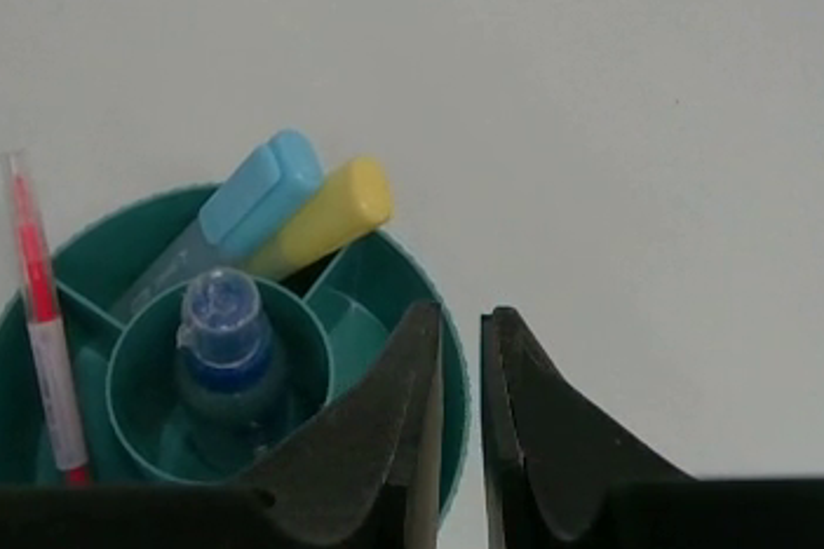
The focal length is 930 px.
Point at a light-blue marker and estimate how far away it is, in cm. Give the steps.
Location: (268, 186)
Endpoints: (198, 214), (241, 257)
Span in pixels = √((241 − 198)² + (257 − 214)²) = 61 px
Actual span ≈ 1.9 cm
Distance from the camera = focal length × actual span / span in pixels = 930 × 1.9 / 61 = 29.0 cm
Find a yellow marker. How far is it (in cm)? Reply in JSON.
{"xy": [348, 209], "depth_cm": 28.2}
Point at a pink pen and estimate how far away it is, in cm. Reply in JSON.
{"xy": [41, 299], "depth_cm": 27.4}
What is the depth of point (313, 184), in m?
0.283
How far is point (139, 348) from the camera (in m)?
0.262
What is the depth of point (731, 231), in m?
0.443
